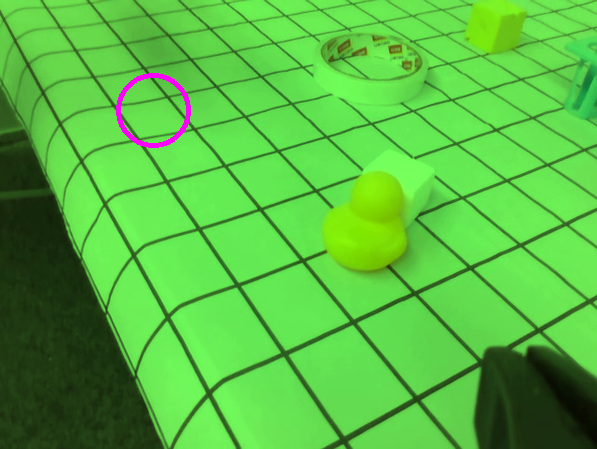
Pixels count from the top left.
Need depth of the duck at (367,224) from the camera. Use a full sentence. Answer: Relative to the camera, the duck at (367,224) sits at a depth of 30 cm.
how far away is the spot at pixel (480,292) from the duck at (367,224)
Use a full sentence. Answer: The Euclidean distance from the duck at (367,224) to the spot at pixel (480,292) measures 7 cm.
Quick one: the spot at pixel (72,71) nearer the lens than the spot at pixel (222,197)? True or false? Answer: False
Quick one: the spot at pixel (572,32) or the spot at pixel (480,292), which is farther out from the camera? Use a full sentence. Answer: Measured from the camera, the farther of the spot at pixel (480,292) and the spot at pixel (572,32) is the spot at pixel (572,32).
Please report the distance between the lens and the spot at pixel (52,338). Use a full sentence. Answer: The spot at pixel (52,338) sits 96 cm from the camera.
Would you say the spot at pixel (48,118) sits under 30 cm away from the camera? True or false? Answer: False
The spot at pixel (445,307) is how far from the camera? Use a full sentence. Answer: The camera depth at the spot at pixel (445,307) is 29 cm.
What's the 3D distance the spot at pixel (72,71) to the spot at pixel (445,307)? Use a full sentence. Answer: The 3D distance between the spot at pixel (72,71) and the spot at pixel (445,307) comes to 32 cm.
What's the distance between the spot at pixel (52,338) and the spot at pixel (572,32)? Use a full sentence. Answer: Taking depth into account, the spot at pixel (52,338) and the spot at pixel (572,32) are 88 cm apart.
